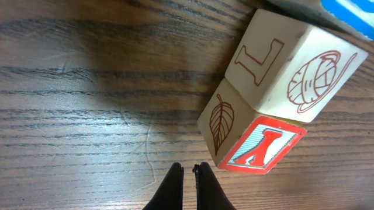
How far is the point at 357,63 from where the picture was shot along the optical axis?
2.41 inches

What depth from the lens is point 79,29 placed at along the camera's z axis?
0.212 feet

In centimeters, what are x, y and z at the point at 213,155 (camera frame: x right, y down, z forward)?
(1.1, 2.1, 8.1)

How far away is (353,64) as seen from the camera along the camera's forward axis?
6.1 centimetres

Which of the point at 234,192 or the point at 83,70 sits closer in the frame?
the point at 83,70

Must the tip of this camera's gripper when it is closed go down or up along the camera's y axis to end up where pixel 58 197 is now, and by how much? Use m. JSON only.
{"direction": "down", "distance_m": 0.021}

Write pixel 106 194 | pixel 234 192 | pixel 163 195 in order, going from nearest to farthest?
pixel 163 195 → pixel 106 194 → pixel 234 192

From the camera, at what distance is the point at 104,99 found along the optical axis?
0.082 m

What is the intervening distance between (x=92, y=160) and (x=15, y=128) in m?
0.036

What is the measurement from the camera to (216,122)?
84 mm

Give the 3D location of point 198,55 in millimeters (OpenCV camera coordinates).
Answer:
(4, -21, 80)

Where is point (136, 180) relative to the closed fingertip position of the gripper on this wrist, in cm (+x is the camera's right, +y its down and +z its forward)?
(-3.2, 1.3, 2.3)

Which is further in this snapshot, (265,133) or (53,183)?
(53,183)

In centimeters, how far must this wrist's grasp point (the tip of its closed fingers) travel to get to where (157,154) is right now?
2.2

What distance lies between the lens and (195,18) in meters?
0.071

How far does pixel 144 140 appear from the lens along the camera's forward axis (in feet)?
0.331

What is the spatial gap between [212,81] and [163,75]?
23 mm

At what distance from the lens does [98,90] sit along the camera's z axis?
79 millimetres

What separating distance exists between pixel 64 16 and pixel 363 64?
14.6cm

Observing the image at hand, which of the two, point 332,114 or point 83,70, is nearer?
point 83,70

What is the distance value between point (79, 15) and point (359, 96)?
0.161 m

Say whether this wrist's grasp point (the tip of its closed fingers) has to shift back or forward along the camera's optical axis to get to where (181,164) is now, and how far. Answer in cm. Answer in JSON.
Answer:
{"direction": "forward", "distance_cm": 2.4}

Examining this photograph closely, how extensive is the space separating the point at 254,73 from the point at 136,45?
0.045 meters

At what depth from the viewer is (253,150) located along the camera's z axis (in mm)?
77

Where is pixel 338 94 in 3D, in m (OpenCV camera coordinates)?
(0.092, -0.007, 0.116)

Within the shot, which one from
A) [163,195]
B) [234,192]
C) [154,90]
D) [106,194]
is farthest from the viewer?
[234,192]
